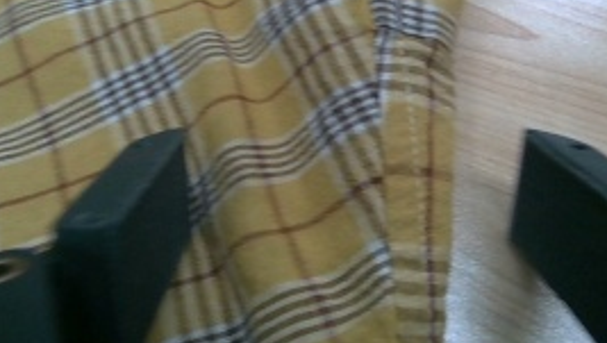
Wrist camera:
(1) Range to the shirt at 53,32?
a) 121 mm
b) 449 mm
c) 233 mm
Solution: a
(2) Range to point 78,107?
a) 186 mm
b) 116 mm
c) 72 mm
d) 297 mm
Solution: b
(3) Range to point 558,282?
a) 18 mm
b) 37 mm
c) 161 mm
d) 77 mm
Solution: d
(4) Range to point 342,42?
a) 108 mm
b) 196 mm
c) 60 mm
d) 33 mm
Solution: a
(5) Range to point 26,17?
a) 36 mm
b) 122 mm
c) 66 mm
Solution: b
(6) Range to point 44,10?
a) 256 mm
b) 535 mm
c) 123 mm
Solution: c
